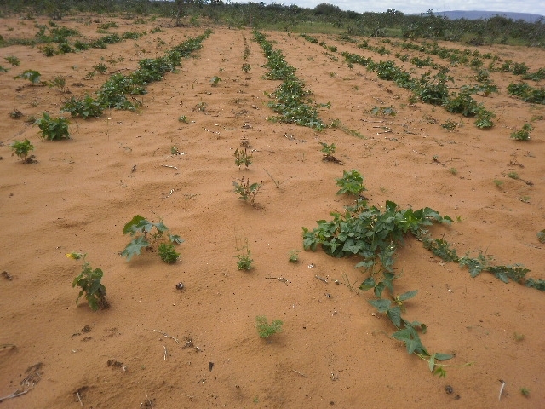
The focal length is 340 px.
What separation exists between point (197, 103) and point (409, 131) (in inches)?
147

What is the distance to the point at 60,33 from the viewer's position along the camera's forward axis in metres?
12.4

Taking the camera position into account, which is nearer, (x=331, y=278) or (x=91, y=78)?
(x=331, y=278)

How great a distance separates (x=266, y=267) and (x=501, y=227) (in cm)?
237

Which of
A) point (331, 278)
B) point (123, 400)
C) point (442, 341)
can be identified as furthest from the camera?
point (331, 278)

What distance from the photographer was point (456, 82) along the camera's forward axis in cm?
969

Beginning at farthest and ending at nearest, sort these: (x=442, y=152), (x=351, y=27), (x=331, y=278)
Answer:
1. (x=351, y=27)
2. (x=442, y=152)
3. (x=331, y=278)

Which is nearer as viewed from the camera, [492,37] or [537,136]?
[537,136]

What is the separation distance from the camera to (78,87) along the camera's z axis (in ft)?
21.9

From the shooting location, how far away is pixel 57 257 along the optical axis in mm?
2598

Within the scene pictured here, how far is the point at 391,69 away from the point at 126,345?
9553mm

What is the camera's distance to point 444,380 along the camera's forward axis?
1.95m

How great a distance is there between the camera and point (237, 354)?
203cm

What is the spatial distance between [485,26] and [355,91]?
17348 mm

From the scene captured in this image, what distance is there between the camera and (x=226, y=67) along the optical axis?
9.65 metres

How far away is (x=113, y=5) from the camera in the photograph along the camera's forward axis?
26219 mm

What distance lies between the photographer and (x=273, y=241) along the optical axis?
298 cm

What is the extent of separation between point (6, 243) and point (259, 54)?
1170 cm

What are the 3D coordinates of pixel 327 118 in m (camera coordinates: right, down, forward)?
(0.97, -1.51, 6.00)

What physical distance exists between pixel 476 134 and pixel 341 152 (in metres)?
2.69

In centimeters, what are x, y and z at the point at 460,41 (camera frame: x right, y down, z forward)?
(1039, -902, 1886)

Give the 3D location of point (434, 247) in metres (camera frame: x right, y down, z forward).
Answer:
(1.39, 0.37, 2.93)

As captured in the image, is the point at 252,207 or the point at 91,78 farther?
the point at 91,78
